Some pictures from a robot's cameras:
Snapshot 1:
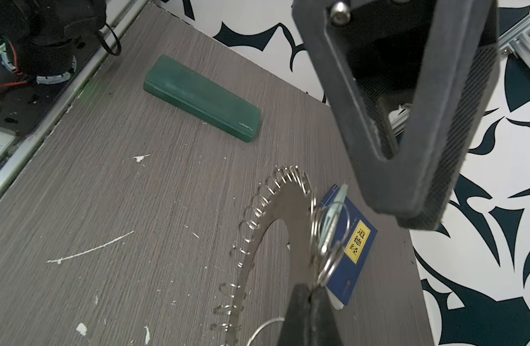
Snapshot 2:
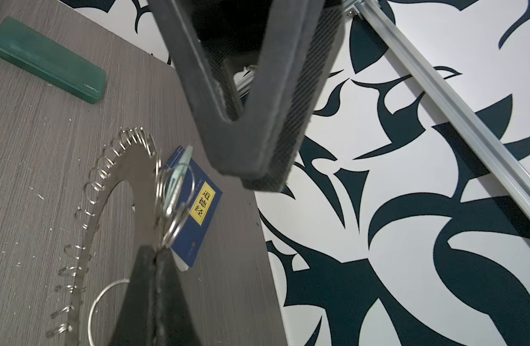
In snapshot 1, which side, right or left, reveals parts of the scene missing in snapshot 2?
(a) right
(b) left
b
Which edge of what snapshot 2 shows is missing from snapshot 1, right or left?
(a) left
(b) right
b
